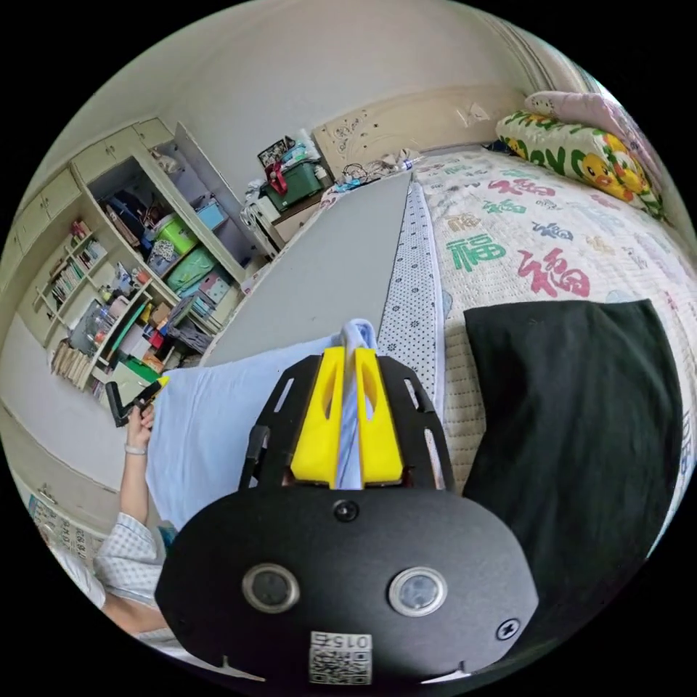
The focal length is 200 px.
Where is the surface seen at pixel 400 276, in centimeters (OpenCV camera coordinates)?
(9.7, -14.6, 36.4)

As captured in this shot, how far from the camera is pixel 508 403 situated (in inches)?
5.82

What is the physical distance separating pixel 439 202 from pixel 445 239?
275 millimetres

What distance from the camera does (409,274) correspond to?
357mm

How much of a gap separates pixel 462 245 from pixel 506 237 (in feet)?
0.340

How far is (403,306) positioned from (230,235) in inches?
135.54

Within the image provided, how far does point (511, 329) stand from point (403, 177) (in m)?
1.351

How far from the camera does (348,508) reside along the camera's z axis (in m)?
0.046

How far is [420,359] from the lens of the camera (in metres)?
0.250

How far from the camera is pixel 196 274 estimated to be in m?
2.047

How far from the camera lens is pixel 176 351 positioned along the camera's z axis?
87.83 inches

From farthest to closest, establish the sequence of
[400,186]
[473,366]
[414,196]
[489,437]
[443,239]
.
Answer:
[400,186] > [414,196] > [443,239] > [473,366] > [489,437]

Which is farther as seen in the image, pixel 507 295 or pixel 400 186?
pixel 400 186

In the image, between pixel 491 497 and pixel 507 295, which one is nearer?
pixel 491 497

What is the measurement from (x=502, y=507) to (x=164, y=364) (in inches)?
122.19

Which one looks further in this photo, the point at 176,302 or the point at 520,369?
the point at 176,302

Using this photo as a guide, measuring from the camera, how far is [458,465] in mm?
167

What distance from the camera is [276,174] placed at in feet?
5.030

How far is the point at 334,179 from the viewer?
1780mm

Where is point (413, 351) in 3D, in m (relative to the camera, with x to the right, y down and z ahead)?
(0.084, -0.003, 0.261)

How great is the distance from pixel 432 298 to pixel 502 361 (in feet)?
0.536

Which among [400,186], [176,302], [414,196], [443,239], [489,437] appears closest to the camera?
[489,437]

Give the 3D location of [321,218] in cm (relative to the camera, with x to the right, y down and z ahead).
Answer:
(-15.0, -74.2, 98.2)
